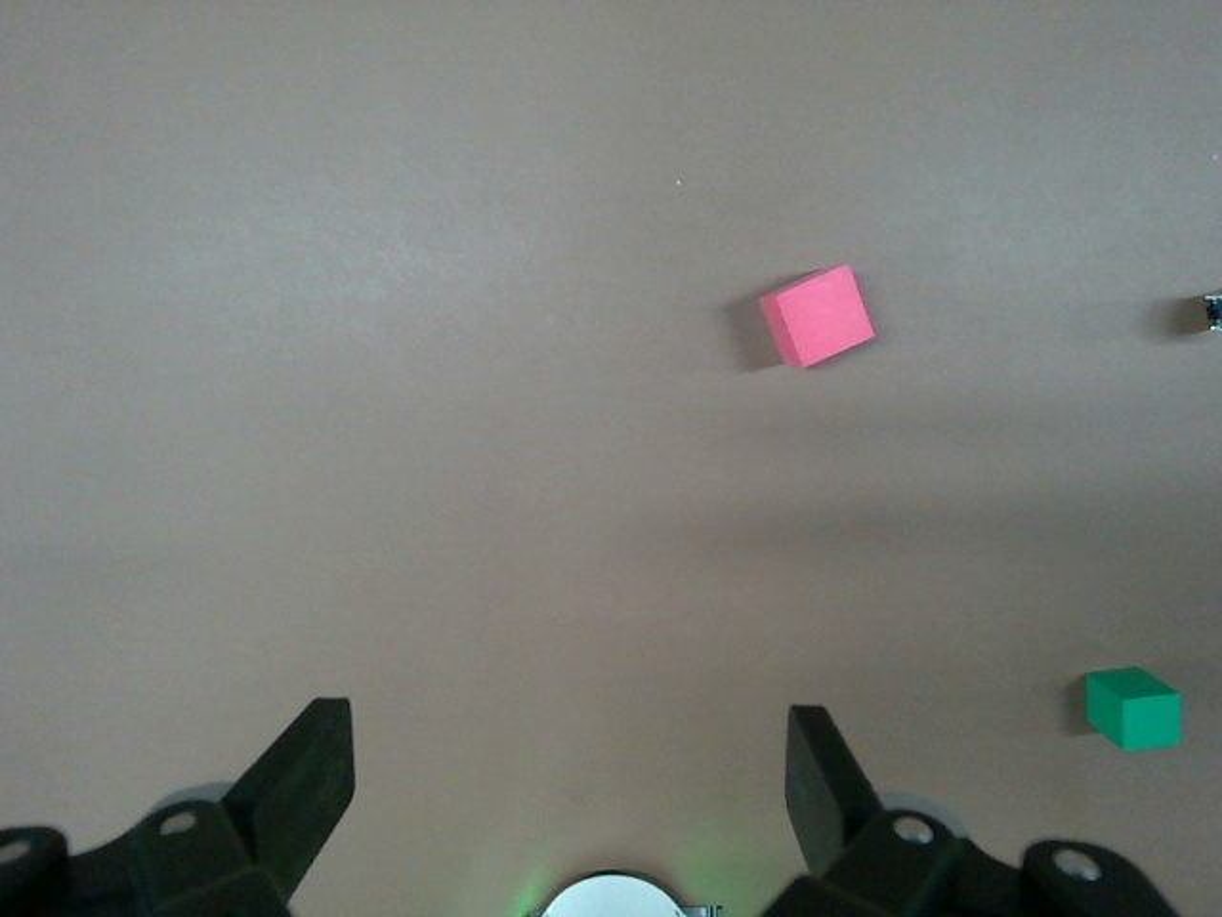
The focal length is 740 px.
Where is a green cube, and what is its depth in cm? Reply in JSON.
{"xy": [1131, 705], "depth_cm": 63.2}
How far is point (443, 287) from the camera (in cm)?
60.4
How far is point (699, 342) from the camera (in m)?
0.614
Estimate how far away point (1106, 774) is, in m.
0.695
